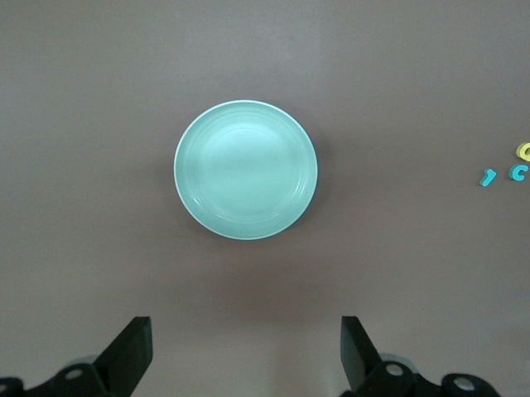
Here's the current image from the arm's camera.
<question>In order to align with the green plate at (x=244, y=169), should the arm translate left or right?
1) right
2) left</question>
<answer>2)</answer>
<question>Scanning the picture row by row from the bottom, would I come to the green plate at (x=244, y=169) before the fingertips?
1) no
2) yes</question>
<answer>1)</answer>
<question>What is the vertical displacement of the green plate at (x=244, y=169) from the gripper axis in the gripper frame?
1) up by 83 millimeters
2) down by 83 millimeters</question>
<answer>1)</answer>
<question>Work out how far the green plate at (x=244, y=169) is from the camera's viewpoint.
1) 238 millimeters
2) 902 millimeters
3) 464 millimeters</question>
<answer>3)</answer>
